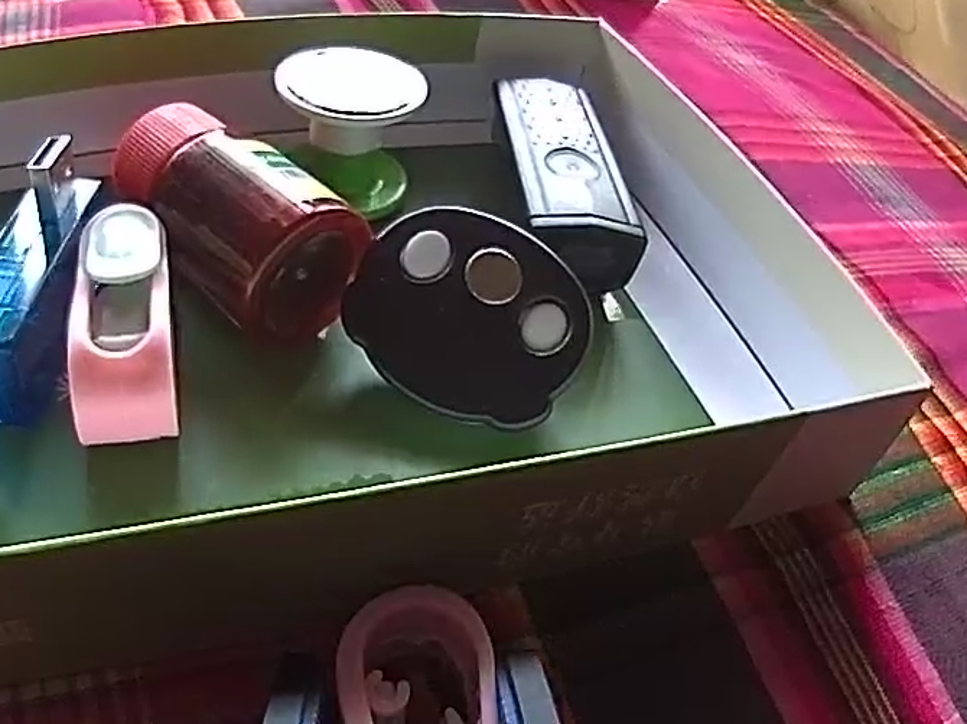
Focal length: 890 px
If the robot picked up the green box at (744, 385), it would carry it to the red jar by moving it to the left in the frame.
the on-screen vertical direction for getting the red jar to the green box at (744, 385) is down
